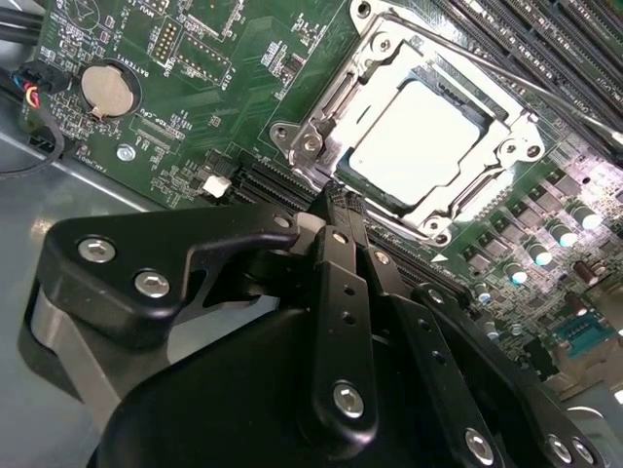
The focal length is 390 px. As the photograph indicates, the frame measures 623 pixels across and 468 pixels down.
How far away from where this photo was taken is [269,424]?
6.0 centimetres

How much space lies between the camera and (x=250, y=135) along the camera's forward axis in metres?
0.165

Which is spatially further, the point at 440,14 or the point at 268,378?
the point at 440,14

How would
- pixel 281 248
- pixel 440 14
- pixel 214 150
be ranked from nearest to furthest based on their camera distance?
pixel 281 248 < pixel 440 14 < pixel 214 150

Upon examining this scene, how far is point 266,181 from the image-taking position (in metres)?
0.174

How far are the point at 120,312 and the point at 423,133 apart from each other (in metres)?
0.130

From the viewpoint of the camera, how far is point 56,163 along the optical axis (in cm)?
16.6

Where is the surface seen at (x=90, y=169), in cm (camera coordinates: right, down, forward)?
(-10.0, -2.9, 17.4)

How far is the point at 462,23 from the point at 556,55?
39mm

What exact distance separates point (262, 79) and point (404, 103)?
0.185 ft

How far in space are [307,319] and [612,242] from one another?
0.608 feet

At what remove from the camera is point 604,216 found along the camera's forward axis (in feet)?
0.601

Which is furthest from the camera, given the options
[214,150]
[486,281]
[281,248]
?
[486,281]

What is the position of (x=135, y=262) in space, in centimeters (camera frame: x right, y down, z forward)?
(-3.3, 0.6, 7.2)

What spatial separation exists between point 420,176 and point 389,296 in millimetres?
81

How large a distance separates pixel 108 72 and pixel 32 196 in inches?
2.24

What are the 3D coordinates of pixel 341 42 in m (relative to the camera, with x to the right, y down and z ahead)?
(0.012, -0.071, 0.144)

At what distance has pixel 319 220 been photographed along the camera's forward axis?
134mm

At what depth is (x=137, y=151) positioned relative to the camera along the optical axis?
0.170 meters

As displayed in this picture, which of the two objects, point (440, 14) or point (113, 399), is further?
point (440, 14)

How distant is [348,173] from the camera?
0.169 m

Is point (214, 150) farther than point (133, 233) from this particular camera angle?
Yes

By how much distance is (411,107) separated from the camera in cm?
14.9
